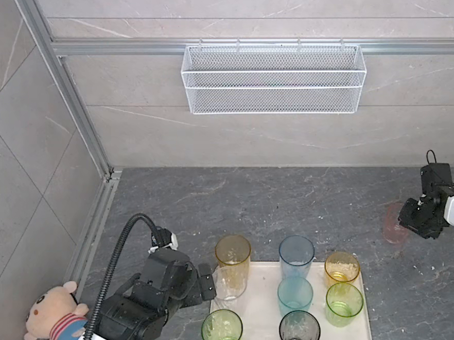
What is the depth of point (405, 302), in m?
0.939
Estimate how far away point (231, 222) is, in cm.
110.2
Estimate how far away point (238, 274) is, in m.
0.981
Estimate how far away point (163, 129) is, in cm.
116.3
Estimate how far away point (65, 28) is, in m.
0.915
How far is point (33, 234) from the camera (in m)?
0.865
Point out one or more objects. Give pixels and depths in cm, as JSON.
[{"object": "blue plastic cup", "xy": [297, 251], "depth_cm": 90.5}, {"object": "teal plastic cup", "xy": [294, 292], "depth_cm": 91.7}, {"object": "short amber plastic cup", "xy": [341, 268], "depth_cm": 97.1}, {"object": "tall amber plastic cup", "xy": [232, 264], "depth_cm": 85.2}, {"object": "tall green plastic cup", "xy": [222, 336], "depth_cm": 85.1}, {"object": "dark grey plastic cup", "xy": [300, 332], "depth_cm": 71.9}]
